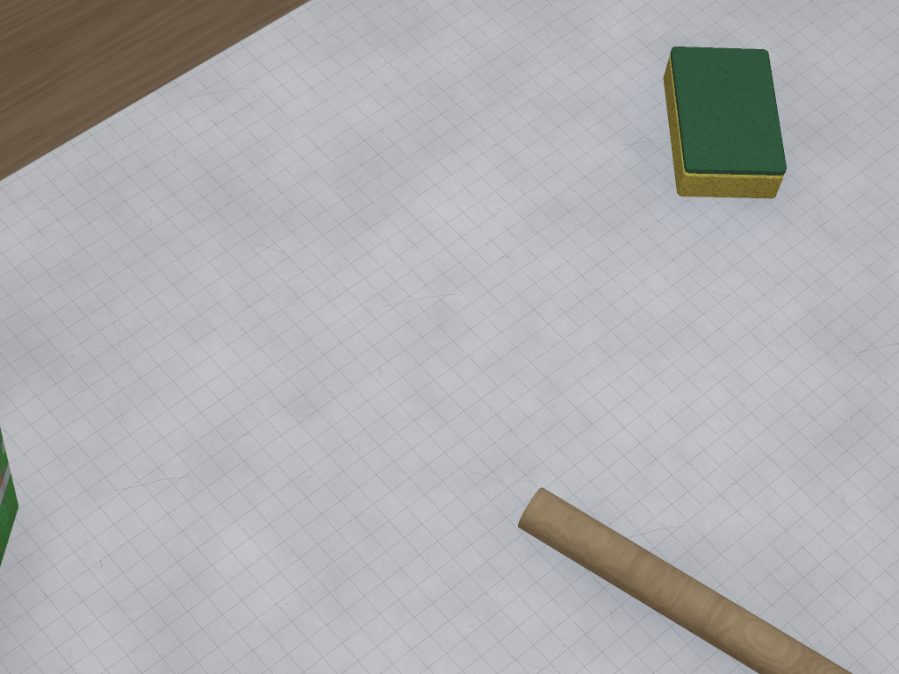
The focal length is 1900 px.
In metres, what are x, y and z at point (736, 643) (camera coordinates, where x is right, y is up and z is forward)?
(0.148, -0.158, 0.979)

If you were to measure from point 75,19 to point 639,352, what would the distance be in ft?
3.907

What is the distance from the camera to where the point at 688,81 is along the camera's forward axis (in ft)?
3.807

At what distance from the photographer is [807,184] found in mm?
1165

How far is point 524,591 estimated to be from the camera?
3.301ft

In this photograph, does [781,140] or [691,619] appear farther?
[781,140]

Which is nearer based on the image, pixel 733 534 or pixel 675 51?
pixel 733 534

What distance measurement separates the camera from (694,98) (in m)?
1.153

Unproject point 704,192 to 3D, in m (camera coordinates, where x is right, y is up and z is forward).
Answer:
(0.154, 0.087, 1.147)

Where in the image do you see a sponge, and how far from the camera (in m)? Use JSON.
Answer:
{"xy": [723, 123], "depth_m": 1.145}

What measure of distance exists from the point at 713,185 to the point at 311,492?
0.314 meters

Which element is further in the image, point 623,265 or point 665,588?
point 623,265

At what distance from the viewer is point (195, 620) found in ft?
3.219

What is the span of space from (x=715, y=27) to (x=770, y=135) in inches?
4.55

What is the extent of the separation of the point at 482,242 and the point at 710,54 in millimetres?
192

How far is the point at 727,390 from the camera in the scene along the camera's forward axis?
108.2cm

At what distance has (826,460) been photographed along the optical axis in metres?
1.064

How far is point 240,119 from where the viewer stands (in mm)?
1153
